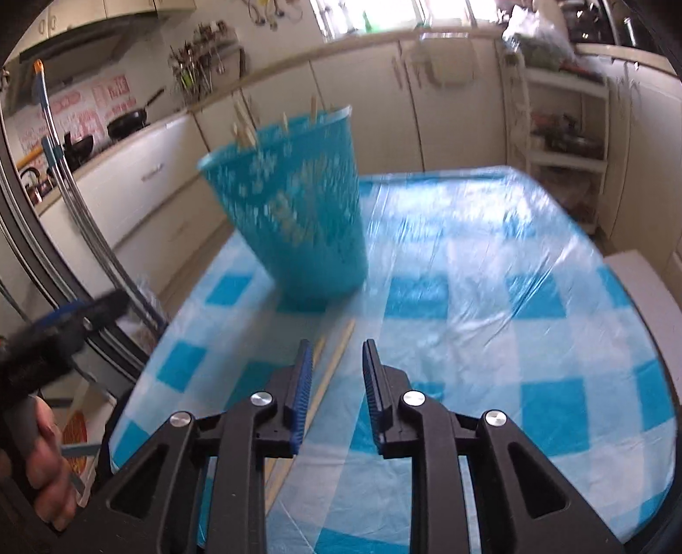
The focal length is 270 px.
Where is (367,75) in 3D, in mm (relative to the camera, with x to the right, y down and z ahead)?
(107, -785, 824)

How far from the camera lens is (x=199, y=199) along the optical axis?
125.9cm

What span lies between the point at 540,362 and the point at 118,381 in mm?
635

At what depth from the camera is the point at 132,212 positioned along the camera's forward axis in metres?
0.857

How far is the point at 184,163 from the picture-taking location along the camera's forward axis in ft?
3.615

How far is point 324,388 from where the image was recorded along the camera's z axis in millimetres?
187

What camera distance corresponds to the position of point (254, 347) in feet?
0.771

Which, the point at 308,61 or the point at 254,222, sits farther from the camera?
the point at 308,61

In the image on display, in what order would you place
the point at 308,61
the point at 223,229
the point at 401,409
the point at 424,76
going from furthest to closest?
the point at 223,229
the point at 308,61
the point at 424,76
the point at 401,409

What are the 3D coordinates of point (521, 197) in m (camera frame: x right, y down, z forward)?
(0.251, -0.112, 0.299)

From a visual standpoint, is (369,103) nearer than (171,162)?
Yes

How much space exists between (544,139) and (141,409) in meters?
1.133

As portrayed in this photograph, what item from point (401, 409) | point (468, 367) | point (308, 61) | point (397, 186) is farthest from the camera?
point (308, 61)

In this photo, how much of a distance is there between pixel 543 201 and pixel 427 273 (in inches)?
8.67

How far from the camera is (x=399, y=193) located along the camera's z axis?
0.382 m

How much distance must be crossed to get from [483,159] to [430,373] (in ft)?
3.484

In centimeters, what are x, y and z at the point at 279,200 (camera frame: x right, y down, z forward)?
(-4.2, -5.2, 17.4)

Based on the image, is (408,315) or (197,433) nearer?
(197,433)

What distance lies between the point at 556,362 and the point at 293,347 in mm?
217

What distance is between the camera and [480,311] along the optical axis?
20.1 centimetres

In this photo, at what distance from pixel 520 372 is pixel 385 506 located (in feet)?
0.420

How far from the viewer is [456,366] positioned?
0.567ft

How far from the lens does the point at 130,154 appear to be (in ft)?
2.586
